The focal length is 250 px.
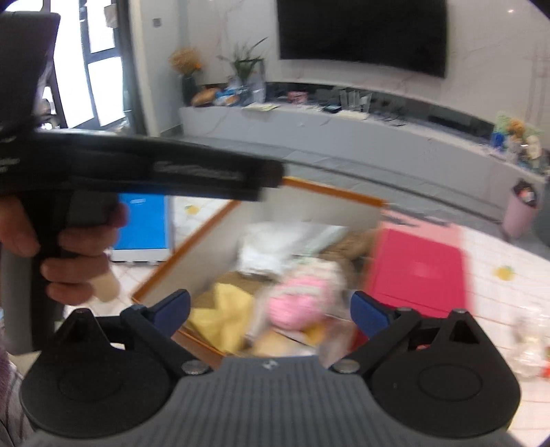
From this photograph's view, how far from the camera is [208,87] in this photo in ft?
7.053

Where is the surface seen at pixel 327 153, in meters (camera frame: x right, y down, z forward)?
(0.388, -0.538, 1.713)

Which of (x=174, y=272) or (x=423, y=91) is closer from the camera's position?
(x=174, y=272)

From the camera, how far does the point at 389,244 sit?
275 millimetres

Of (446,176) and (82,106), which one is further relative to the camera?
(82,106)

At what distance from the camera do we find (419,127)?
4.558 ft

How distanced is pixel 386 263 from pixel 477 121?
1.755 meters

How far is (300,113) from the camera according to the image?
5.378 ft

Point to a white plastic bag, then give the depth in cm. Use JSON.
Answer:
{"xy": [275, 244], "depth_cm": 41.5}

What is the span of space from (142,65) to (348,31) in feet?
5.866

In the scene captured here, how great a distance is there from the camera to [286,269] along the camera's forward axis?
0.331 meters

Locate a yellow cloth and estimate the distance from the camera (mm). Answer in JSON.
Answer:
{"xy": [223, 316], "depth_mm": 293}

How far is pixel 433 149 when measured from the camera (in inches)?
50.70

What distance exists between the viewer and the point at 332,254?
33.8 centimetres

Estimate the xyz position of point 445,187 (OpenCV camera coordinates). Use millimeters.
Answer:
(1120, -283, 1364)

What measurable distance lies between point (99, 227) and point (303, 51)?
6.195 feet

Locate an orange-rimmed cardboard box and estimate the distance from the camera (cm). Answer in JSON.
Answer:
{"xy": [203, 230], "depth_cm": 32.4}

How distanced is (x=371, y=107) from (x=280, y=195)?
5.071 feet

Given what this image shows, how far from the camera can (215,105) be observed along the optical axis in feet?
6.577

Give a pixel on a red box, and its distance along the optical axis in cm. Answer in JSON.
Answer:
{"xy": [416, 272], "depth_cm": 24.0}

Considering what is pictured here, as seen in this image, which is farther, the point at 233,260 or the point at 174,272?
the point at 233,260
